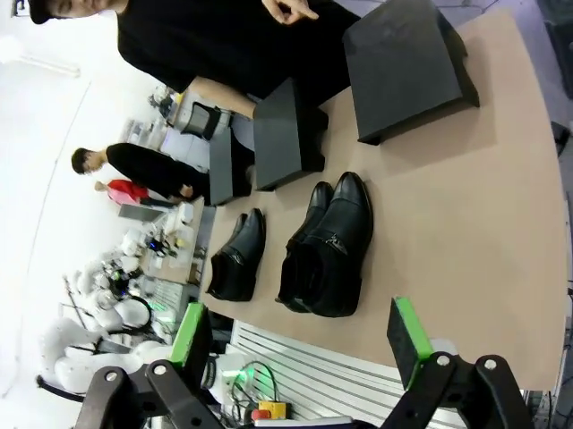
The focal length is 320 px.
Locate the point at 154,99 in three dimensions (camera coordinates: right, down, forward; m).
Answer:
(-2.303, -2.107, 5.028)

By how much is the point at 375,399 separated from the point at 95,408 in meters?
0.653

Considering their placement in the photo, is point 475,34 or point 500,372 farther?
point 475,34

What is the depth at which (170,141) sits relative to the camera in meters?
4.077

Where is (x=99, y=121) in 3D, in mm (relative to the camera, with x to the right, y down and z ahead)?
(-3282, -1752, 4830)

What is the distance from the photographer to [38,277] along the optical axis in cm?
358.2

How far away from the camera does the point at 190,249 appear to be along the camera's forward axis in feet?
6.530

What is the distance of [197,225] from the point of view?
81.09 inches

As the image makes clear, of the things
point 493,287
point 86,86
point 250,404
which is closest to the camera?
point 493,287

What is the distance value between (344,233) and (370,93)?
0.252m

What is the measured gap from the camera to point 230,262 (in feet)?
2.790

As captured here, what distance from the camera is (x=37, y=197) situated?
151.62 inches

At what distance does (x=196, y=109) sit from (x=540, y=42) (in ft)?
12.221

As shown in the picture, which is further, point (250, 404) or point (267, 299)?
point (250, 404)

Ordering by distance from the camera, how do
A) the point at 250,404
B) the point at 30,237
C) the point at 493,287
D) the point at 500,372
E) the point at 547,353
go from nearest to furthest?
the point at 500,372 → the point at 547,353 → the point at 493,287 → the point at 250,404 → the point at 30,237

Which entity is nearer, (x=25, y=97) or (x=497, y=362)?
(x=497, y=362)

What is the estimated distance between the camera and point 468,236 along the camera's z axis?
395 millimetres

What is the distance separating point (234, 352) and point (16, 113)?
5629 mm

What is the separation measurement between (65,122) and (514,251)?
6017mm

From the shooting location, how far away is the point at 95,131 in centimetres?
472.2

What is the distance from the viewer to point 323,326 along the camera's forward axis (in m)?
0.597

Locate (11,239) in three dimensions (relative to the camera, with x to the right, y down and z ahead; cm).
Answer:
(-398.5, 26.2, 344.9)

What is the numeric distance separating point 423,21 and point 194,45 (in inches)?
23.97
